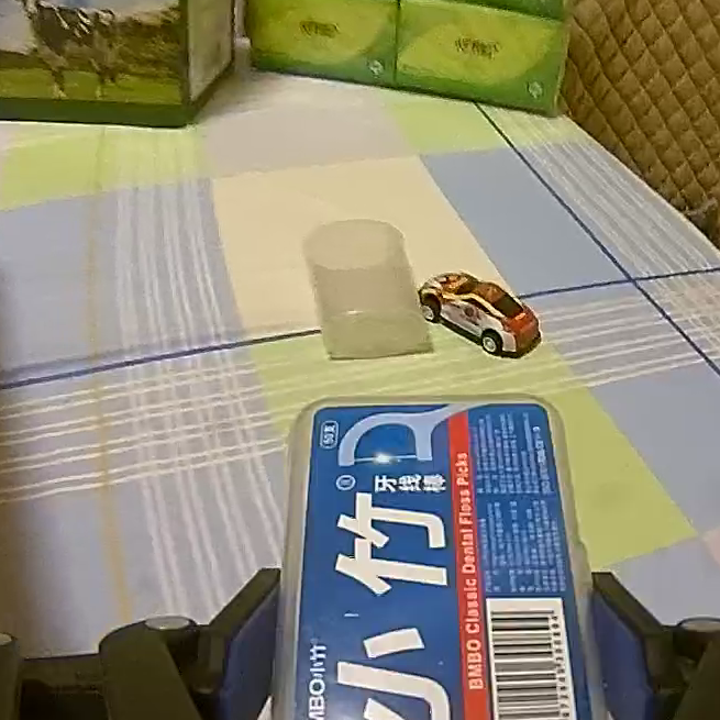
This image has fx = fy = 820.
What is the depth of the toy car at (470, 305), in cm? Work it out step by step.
Real span: about 6.5 cm
Edges: (426, 281), (535, 342)
Span in the image = sqrt((535 - 426)^2 + (342 - 281)^2) = 125 px
Depth = focal length * real span / span in the image = 820 * 6.5 / 125 = 42.6 cm
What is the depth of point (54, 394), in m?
0.352
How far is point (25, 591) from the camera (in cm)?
27.2
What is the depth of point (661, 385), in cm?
39.9
